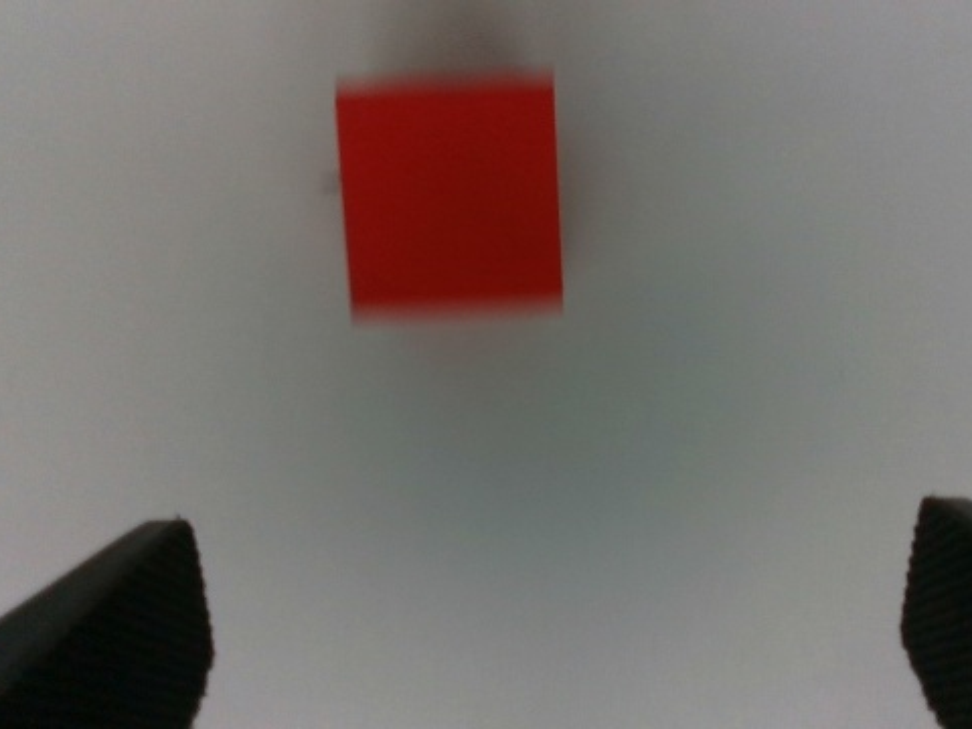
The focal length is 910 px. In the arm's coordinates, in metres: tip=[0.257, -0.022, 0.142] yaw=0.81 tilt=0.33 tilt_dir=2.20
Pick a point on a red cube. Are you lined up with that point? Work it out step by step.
Red cube: pixel (446, 138)
Going straight down, the gripper lands at: (514, 465)
Error right in the picture ≈ -0.018 m
Error up in the picture ≈ 0.080 m
Picture right, in the arm's axes = (cos(yaw), sin(yaw)) = (cos(0.81), sin(0.81)) = (0.689, 0.724)
Picture up, in the arm's axes = (-sin(yaw), cos(yaw)) = (-0.724, 0.689)
Move = error right × picture right + error up × picture up = -0.018 × (0.689, 0.724) + 0.080 × (-0.724, 0.689) = (-0.070, 0.042) m
Goal = tip + move = (0.257, -0.022) + (-0.070, 0.042) = (0.187, 0.020) m
Distance to move = √((-0.070)² + 0.042²) = 0.082 m
Lined up (within 0.02 m)? 0.082 ≥ 0.02, so no
